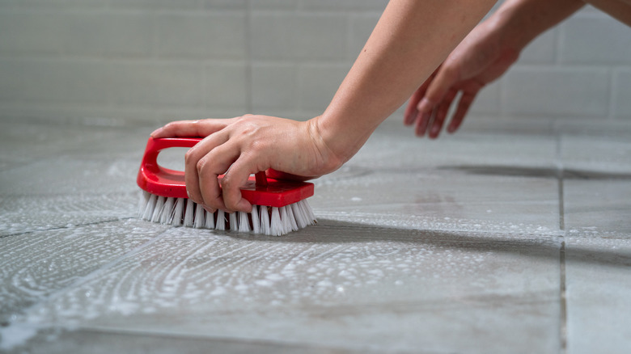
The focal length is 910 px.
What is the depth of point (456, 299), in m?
0.582
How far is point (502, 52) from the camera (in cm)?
99.3
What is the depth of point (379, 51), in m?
0.661
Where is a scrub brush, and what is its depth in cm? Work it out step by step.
Position in the image: (185, 212)
Endpoints: (137, 181), (315, 217)
Apparent size = sqrt((315 - 137)^2 + (217 - 181)^2) = 182 px
Physical size ≈ 14.5 cm
Depth = focal length * physical size / apparent size = 910 * 14.5 / 182 = 72.5 cm
